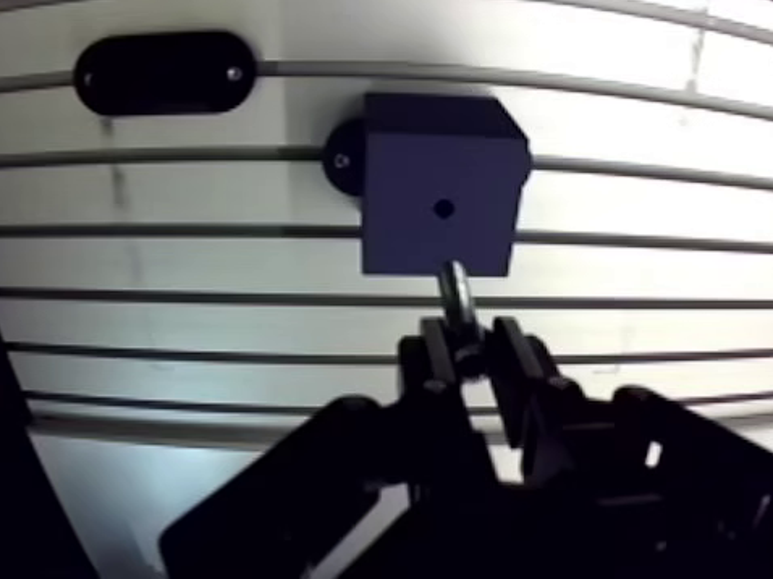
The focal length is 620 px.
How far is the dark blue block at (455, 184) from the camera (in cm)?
29.2
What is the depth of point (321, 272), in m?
0.391
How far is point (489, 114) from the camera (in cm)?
30.0
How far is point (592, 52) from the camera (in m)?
0.314
